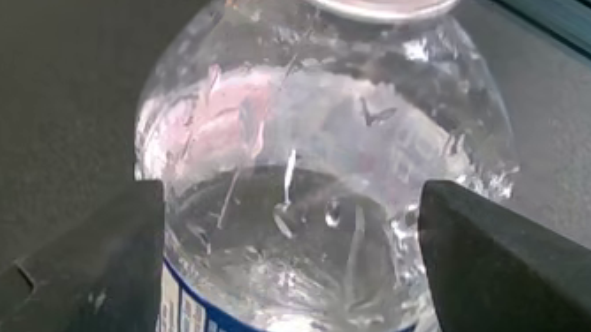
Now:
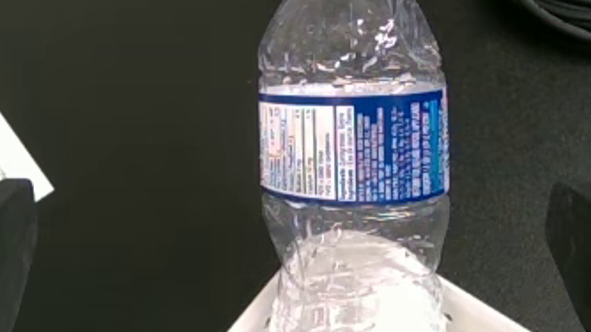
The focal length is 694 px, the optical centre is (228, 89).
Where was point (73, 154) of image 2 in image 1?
out of view
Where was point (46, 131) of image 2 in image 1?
out of view
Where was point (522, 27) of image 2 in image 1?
out of view
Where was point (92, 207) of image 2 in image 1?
out of view
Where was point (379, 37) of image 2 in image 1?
out of view
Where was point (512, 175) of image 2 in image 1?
out of view
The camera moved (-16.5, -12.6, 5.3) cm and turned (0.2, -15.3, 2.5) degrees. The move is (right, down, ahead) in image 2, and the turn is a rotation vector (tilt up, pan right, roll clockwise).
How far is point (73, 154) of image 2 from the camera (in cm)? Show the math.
Match in image 1: out of view, so can't triangulate
Depth ~ 40.3 cm
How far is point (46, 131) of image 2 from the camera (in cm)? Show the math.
Match in image 1: out of view, so can't triangulate
Depth ~ 41.7 cm
